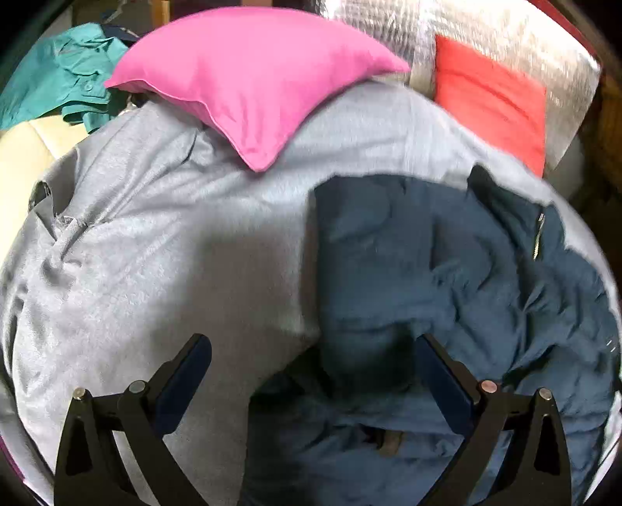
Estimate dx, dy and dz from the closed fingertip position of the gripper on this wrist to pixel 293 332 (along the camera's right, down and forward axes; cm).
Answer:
(-1.1, 0.9, 2.4)

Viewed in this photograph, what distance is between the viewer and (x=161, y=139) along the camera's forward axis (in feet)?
0.832

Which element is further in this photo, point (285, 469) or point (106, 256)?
point (106, 256)

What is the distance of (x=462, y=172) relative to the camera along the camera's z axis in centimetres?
29.7

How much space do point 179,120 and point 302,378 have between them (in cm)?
35.8

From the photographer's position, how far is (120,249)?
7.42 inches

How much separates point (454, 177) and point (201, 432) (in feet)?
1.333

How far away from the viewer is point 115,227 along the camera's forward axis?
20.0 centimetres

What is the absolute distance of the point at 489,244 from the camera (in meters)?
0.165

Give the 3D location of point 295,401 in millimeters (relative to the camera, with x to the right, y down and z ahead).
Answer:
(-9, 75, 119)

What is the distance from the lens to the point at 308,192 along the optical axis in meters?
0.226

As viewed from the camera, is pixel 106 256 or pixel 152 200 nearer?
pixel 106 256

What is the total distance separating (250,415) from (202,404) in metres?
0.034

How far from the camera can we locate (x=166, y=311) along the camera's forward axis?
15.4cm

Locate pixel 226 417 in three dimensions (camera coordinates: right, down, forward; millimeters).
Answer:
(-52, 92, 120)

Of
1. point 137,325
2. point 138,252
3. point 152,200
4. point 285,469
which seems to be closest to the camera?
point 285,469

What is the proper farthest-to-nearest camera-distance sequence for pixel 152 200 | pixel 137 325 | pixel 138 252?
pixel 152 200
pixel 138 252
pixel 137 325

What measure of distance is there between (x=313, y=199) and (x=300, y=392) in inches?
6.74

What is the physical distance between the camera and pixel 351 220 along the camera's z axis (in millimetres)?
155

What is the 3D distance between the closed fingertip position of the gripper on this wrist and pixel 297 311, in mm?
34

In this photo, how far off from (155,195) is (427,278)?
11.32 inches

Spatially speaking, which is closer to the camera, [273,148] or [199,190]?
[273,148]

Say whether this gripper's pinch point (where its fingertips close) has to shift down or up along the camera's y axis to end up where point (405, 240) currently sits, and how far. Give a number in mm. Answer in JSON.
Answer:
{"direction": "up", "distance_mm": 52}

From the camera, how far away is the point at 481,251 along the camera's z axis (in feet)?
0.505

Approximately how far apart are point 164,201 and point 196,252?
0.105 metres

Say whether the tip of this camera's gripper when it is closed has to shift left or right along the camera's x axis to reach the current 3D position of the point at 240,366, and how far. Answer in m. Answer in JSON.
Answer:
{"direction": "left", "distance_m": 0.045}

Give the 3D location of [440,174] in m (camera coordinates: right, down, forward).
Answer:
(0.187, -0.134, 0.291)
